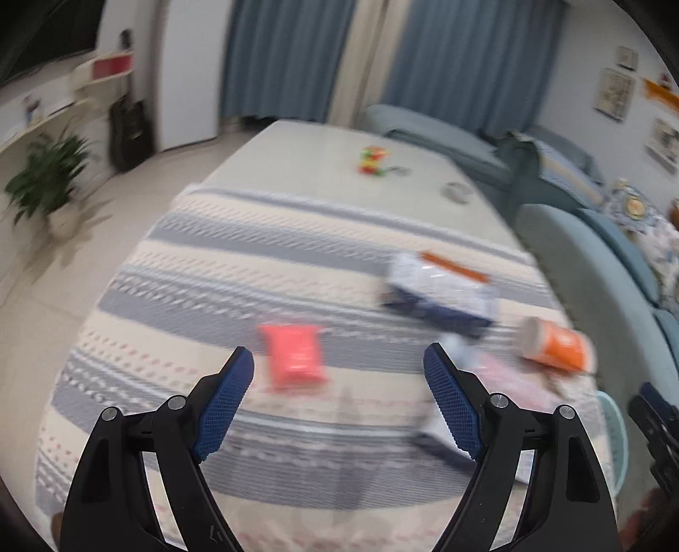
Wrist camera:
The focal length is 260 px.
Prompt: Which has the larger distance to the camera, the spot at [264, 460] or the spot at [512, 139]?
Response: The spot at [512, 139].

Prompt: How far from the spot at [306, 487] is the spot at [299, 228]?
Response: 302 mm.

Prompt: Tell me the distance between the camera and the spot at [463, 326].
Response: 251 mm.

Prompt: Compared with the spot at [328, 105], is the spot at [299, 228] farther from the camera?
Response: No.

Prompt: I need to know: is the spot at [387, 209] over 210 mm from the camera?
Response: Yes.

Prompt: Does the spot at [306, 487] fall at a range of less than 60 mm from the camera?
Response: No.

